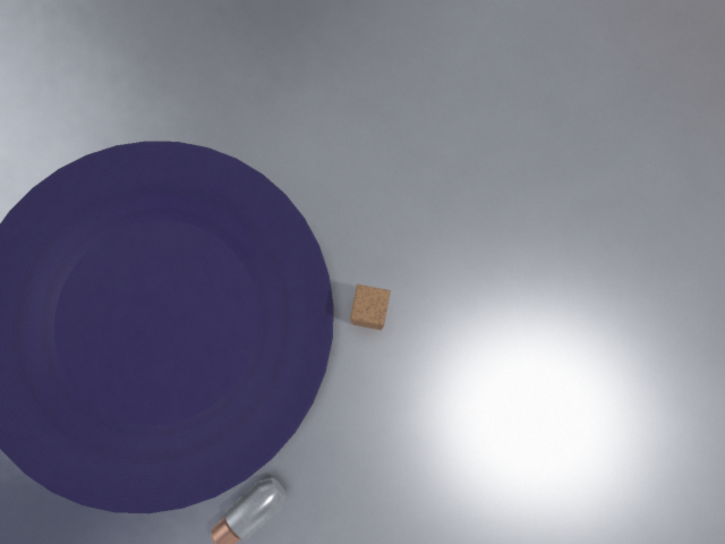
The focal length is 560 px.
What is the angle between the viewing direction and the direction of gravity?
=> About 8 deg
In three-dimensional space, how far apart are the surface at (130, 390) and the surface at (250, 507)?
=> About 10.0 cm
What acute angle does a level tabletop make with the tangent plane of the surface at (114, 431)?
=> About 20 deg
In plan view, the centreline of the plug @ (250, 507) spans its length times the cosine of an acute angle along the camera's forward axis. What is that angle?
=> About 51 deg
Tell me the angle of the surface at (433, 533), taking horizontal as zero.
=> About 0 deg
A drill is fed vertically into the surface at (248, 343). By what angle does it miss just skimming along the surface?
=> About 89 deg
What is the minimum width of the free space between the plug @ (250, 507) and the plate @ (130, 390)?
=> About 0.7 cm
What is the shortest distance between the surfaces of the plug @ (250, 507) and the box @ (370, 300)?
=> About 9.9 cm
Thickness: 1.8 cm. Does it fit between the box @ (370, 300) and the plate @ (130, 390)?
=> No
